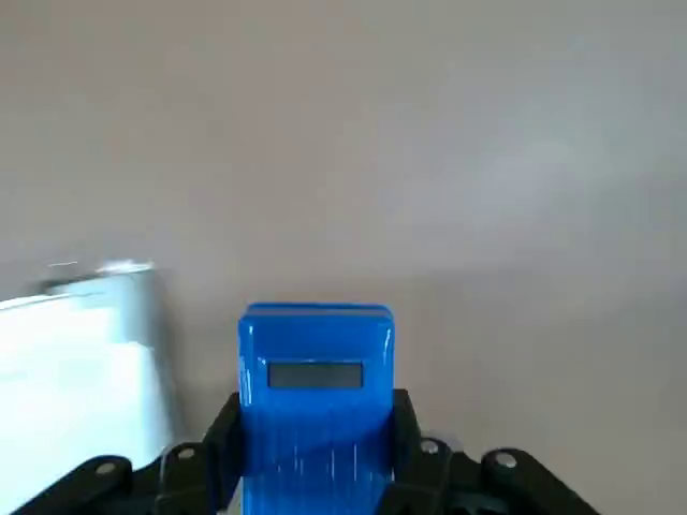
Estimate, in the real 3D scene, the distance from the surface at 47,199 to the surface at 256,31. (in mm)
171 millimetres
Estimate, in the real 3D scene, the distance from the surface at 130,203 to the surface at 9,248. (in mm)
90 millimetres
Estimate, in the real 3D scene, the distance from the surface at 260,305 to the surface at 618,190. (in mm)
208 millimetres
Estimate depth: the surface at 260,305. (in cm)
14.6 centimetres
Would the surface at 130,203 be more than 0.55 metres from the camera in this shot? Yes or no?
no
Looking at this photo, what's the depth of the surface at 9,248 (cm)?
27.1 centimetres
